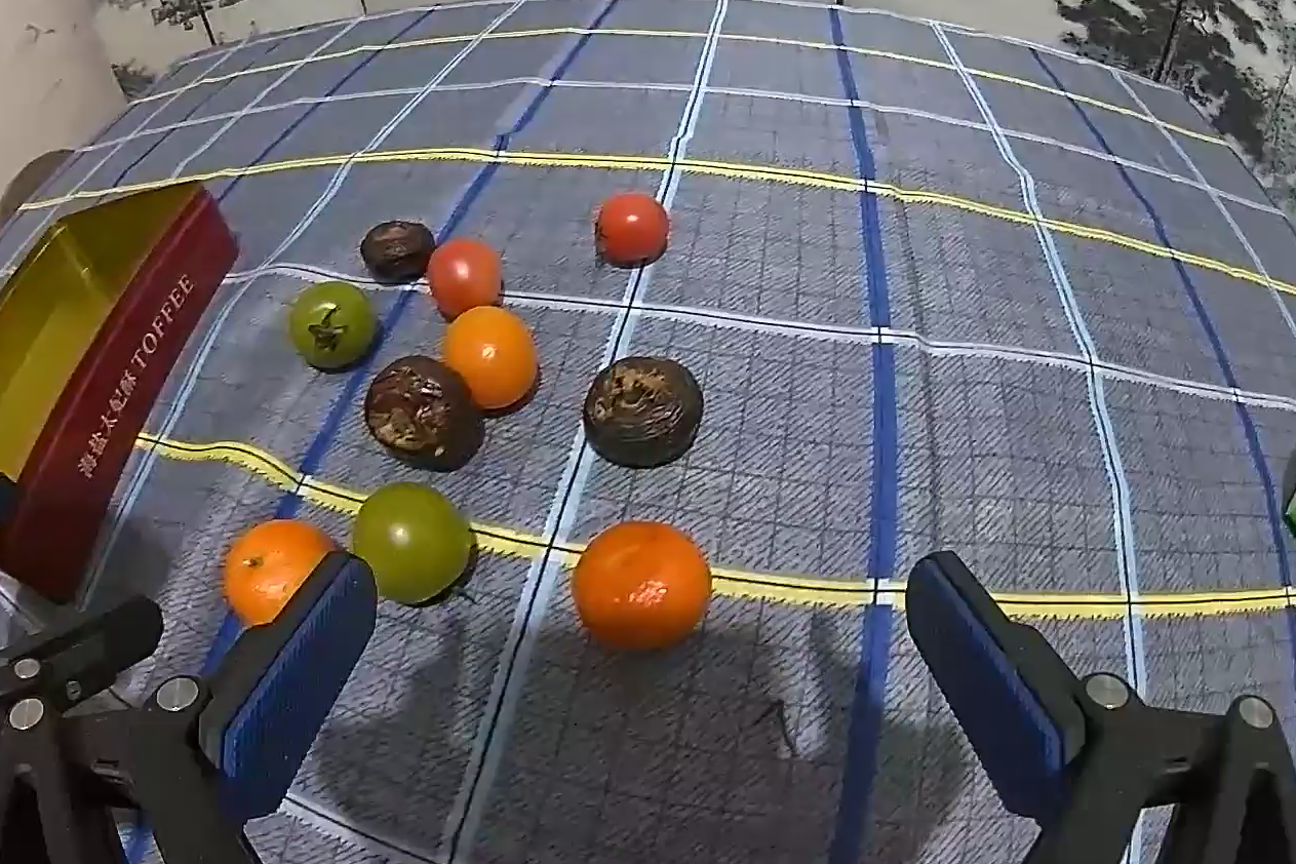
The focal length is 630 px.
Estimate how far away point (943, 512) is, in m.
0.19
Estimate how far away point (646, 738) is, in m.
0.15
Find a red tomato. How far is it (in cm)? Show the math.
Position in the image: (465, 272)
Opposite edges: (430, 287), (499, 260)
Span in pixels = sqrt((499 - 430)^2 + (287 - 260)^2) = 74 px
Real span: about 3.1 cm
Depth = focal length * real span / span in pixels = 630 * 3.1 / 74 = 26.4 cm
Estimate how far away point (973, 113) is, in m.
0.37
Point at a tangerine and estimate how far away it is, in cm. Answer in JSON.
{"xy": [641, 586], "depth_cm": 15.6}
